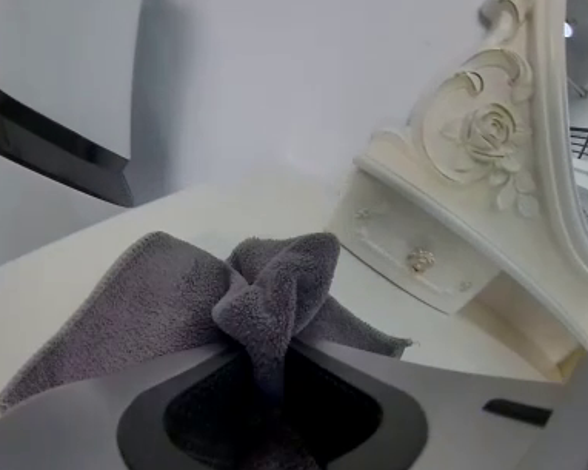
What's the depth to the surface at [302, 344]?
The surface at [302, 344] sits about 9.6 cm away.
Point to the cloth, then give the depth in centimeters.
[262, 302], 9.8 cm
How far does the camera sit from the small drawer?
20.7 cm, roughly.
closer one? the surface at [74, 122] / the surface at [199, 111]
The surface at [74, 122] is closer to the camera.
